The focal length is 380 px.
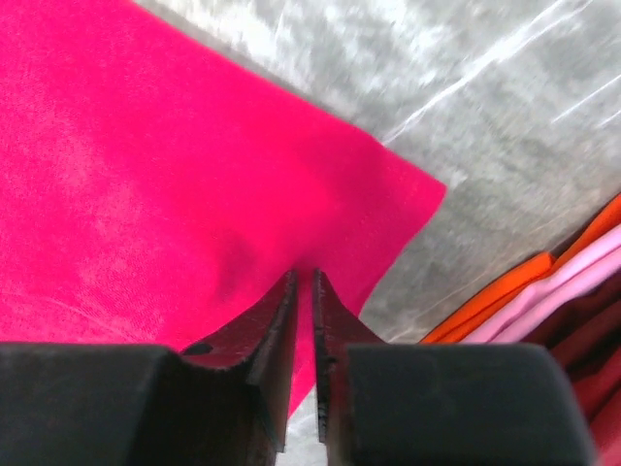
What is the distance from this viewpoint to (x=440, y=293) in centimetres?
19.1

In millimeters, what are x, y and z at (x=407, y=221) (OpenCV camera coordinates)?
(36, -4, 156)

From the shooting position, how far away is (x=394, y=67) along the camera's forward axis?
0.422ft

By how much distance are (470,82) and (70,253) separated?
0.156 meters

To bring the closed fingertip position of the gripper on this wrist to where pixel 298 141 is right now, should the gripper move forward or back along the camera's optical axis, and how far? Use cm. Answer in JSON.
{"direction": "back", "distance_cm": 2.0}

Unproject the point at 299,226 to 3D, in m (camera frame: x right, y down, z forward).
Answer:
(-0.007, -0.002, 0.145)

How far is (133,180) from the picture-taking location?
0.127 metres

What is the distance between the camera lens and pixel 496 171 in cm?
16.2

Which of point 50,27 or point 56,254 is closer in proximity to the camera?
point 50,27

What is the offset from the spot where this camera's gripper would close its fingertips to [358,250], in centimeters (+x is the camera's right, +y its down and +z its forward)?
(2.2, -1.0, 0.7)

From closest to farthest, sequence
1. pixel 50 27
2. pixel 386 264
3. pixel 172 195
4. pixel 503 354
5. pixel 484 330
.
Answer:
pixel 503 354 → pixel 50 27 → pixel 172 195 → pixel 386 264 → pixel 484 330

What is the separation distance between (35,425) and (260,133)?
0.352 ft

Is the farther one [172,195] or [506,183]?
[506,183]

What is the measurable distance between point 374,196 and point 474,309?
9.2 centimetres

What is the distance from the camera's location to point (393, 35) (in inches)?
4.85

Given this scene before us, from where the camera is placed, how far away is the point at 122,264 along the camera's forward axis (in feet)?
0.457

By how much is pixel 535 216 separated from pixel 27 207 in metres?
0.208

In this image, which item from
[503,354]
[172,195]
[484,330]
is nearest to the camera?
[503,354]

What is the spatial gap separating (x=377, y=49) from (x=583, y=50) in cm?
8.6

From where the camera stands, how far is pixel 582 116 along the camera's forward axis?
0.161 meters

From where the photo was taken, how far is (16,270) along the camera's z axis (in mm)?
130

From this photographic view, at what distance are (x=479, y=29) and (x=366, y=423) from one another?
14.1 cm

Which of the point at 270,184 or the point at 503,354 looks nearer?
the point at 503,354

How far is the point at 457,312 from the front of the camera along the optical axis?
0.653 ft

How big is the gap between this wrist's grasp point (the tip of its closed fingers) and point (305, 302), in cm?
1.9

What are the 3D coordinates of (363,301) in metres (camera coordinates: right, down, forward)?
(0.020, 0.032, 0.173)

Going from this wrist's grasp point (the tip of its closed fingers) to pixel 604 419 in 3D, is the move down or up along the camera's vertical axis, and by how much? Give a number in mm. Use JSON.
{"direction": "down", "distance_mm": 47}
